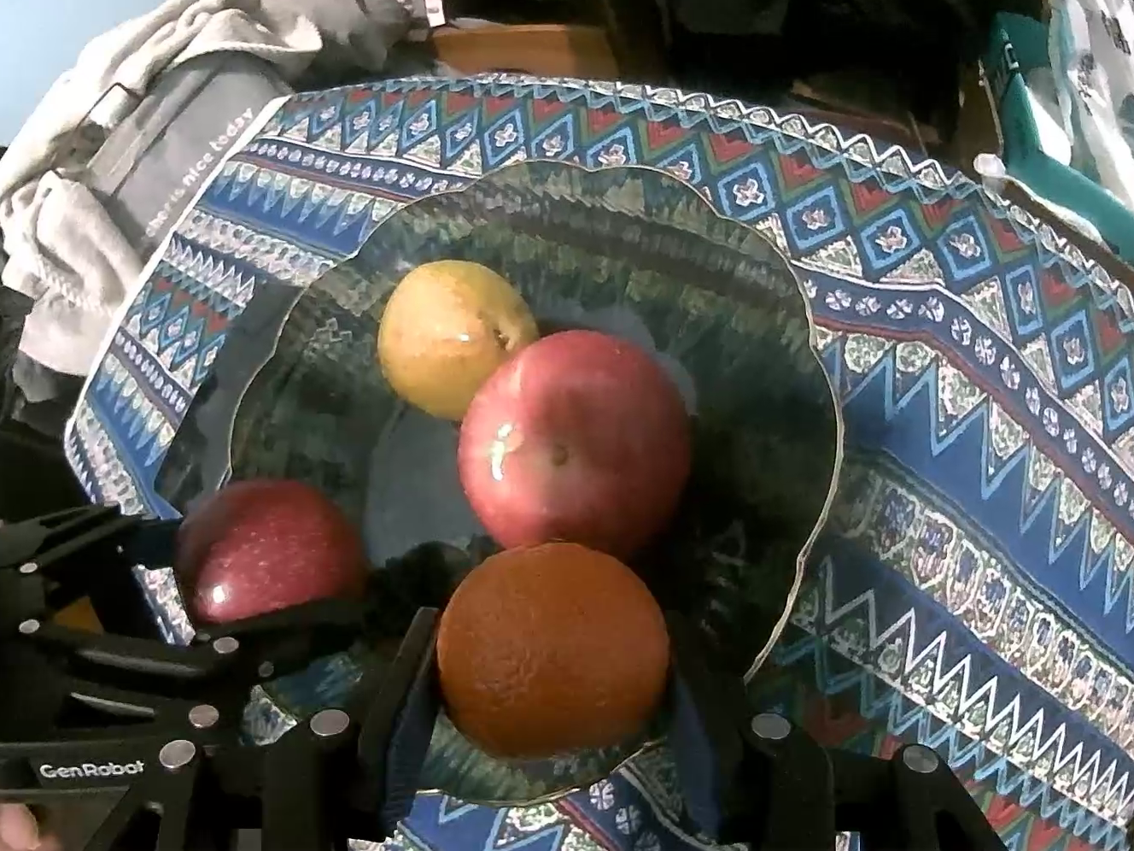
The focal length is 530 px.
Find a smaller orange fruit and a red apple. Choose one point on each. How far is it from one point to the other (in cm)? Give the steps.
Smaller orange fruit: pixel (552, 640), depth ~ 9.1 cm
Red apple: pixel (575, 439), depth ~ 14.2 cm
Gap in the image plane ~ 4.1 cm
Depth gap = 14.2 - 9.1 = 5.1 cm
Distance = sqrt(gap in the image plane**2 + depth gap**2) = sqrt(4.1**2 + 5.1**2) = 6.5 cm
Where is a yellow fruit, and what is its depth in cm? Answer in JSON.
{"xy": [452, 319], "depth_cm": 16.6}
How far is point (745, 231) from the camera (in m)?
0.148
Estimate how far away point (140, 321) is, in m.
0.334
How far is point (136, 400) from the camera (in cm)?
32.2
